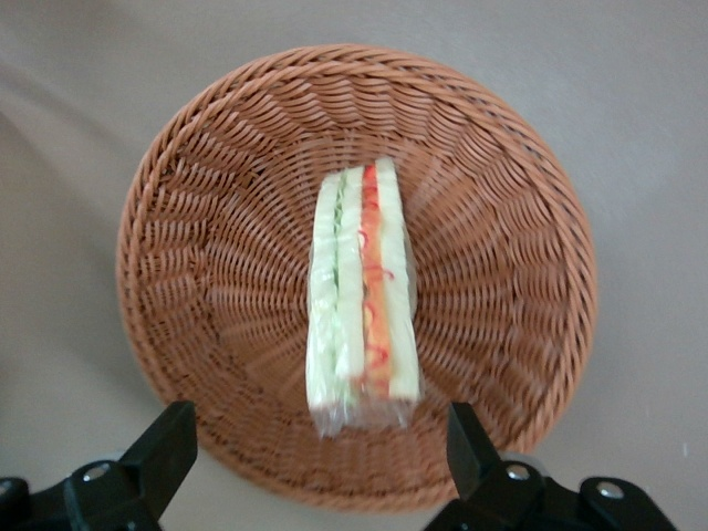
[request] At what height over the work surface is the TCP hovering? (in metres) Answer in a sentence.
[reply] The fingertips are 0.151 m off the work surface.
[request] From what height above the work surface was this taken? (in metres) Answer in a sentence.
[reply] The camera is 0.290 m above the work surface.
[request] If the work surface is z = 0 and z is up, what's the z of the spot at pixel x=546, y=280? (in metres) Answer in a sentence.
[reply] The spot at pixel x=546, y=280 is 0.036 m above the work surface.
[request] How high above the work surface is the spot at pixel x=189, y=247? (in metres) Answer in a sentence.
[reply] Relative to the work surface, the height of the spot at pixel x=189, y=247 is 0.019 m.
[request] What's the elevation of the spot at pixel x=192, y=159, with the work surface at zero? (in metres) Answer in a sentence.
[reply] Measured up from the work surface, the spot at pixel x=192, y=159 is at 0.041 m.
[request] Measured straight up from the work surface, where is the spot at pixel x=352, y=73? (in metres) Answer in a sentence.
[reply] Measured up from the work surface, the spot at pixel x=352, y=73 is at 0.053 m.
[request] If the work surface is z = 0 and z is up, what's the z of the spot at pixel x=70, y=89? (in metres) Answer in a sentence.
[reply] Measured up from the work surface, the spot at pixel x=70, y=89 is at 0.000 m.
